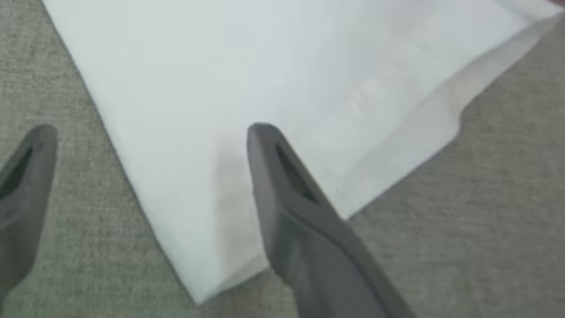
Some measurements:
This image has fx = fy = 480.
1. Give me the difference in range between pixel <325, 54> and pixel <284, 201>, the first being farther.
Approx. 2 in.
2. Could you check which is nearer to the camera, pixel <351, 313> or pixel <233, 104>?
Pixel <351, 313>.
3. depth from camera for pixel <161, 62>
Approx. 5 in.
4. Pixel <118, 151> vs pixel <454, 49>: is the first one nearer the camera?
Yep.
